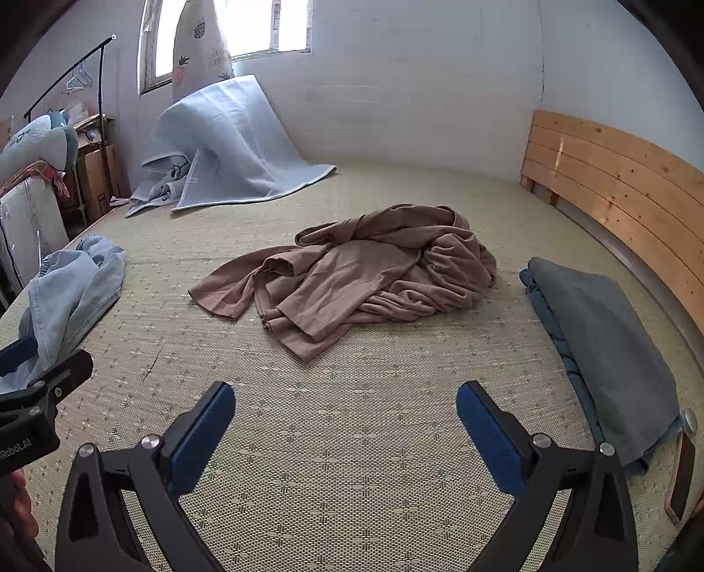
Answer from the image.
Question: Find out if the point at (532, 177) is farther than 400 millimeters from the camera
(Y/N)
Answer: Y

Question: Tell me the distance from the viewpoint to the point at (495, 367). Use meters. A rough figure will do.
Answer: Roughly 0.27 meters.

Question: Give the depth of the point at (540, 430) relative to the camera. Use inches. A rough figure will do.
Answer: About 8 inches from the camera.

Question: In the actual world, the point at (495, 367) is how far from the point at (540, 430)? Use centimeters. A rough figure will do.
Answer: Somewhere around 9 centimeters.

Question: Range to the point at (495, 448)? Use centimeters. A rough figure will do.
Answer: It's about 8 centimeters away.

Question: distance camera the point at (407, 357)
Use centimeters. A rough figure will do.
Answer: The camera is 28 centimeters from the point at (407, 357).

